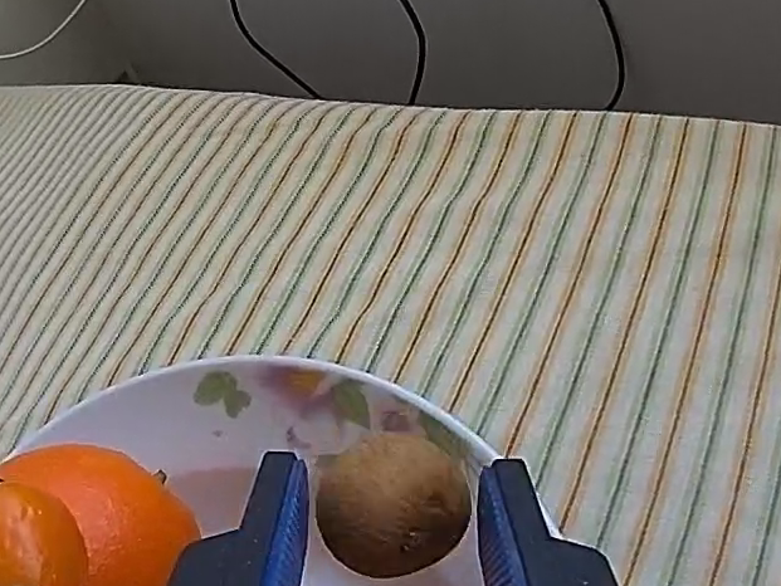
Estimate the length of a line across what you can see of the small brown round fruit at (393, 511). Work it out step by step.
Real size ≈ 2.1 cm
Edge pixels: (393, 434), (393, 577)
Size in pixels = 577 − 434 = 143 px
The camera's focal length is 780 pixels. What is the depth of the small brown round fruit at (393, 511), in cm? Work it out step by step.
Depth = focal length × real size / size in pixels = 780 × 2.1 / 143 = 11.5 cm
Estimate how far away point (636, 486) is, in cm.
17.0
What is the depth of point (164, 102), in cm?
32.4
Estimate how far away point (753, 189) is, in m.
0.207
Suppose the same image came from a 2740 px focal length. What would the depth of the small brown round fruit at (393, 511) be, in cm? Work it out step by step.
Depth = focal length × real size / size in pixels = 2740 × 2.1 / 143 = 40.2 cm
